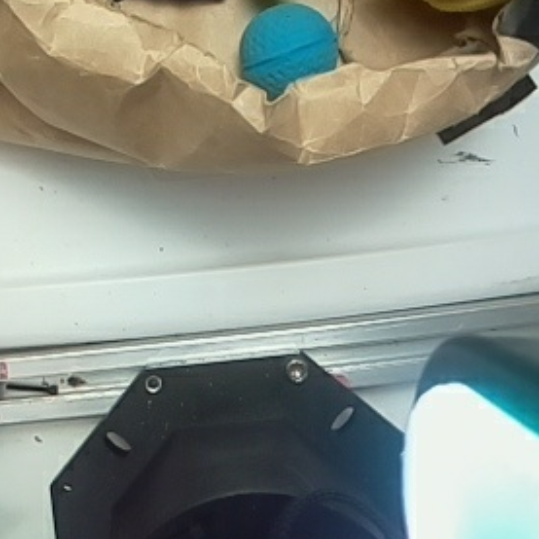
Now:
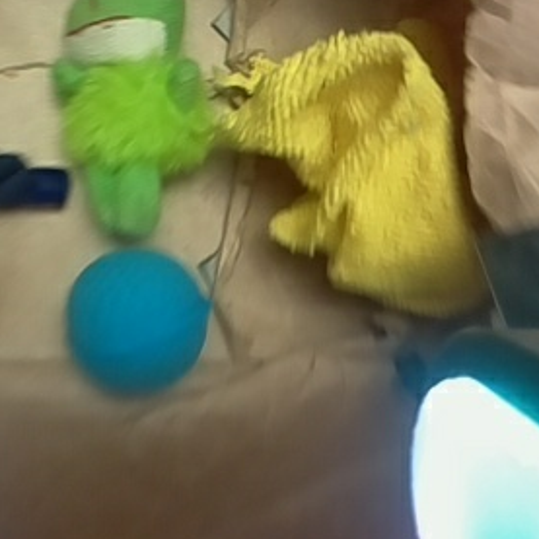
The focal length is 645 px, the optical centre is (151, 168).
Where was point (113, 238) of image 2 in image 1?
[263, 3]
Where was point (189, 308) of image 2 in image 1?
[324, 30]
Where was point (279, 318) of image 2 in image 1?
[387, 55]
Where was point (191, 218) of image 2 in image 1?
out of view
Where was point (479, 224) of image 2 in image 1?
out of view
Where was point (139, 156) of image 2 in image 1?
out of view
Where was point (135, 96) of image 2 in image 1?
out of view
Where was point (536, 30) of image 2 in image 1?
out of view
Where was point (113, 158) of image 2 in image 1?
out of view
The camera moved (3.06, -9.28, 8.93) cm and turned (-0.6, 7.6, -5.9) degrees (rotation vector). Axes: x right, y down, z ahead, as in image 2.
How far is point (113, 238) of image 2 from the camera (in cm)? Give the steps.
In image 1: (263, 3)
Lens distortion: small
Without the rotation = (263, 3) rotated by (0.6, -7.6, 5.9) degrees = (193, 6)
Shift in y = 6 - 238 = -232 px
Pixels from centre = 6 - 168 = -162 px
Depth = (focal length · move down - pixels from centre · move ahead) / shift = (645 · (-9.28) - (-162) · 8.93) / (-232) = (-5985.6 - (-1446.66)) / (-232) = -4538.94 / (-232) = 19.6 cm
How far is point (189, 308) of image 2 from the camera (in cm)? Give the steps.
In image 1: (324, 30)
Lens distortion: small
Without the rotation = (324, 30) rotated by (0.6, -7.6, 5.9) degrees = (248, 41)
Shift in y = 41 - 308 = -267 px
Pixels from centre = 41 - 168 = -127 px
Depth = (focal length · move down - pixels from centre · move ahead) / shift = (645 · (-9.28) - (-127) · 8.93) / (-267) = (-5985.6 - (-1134.11)) / (-267) = -4851.49 / (-267) = 18.2 cm
